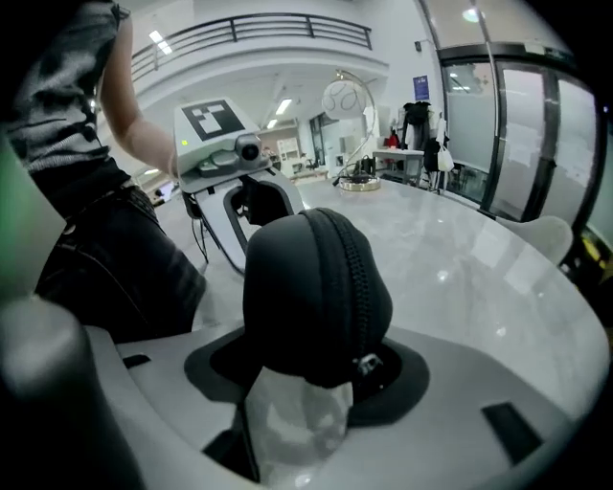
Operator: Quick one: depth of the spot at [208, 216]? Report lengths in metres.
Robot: 0.111 m
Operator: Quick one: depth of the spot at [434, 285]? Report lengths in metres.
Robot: 0.146 m
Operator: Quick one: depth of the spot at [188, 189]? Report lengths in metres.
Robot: 0.110 m
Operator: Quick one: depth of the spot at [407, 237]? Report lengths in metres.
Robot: 0.227 m
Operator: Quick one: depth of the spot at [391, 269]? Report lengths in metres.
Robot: 0.183 m
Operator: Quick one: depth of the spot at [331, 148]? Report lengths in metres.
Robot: 4.138 m
